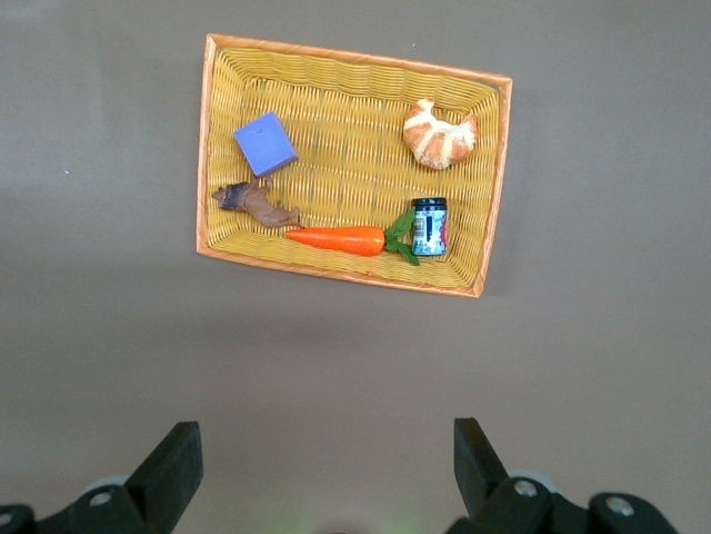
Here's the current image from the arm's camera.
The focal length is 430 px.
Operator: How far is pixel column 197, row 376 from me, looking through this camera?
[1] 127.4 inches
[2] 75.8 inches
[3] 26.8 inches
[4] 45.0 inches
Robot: [3] 26.8 inches
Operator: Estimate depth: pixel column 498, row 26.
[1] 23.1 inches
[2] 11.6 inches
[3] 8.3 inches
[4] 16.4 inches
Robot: [1] 23.1 inches
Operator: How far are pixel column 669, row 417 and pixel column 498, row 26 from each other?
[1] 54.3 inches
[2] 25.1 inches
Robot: [2] 25.1 inches
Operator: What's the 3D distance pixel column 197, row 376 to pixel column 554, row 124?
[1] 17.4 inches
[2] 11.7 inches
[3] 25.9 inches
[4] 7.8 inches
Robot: [3] 25.9 inches
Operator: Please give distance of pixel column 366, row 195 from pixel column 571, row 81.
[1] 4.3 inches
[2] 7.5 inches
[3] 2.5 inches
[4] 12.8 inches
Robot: [4] 12.8 inches
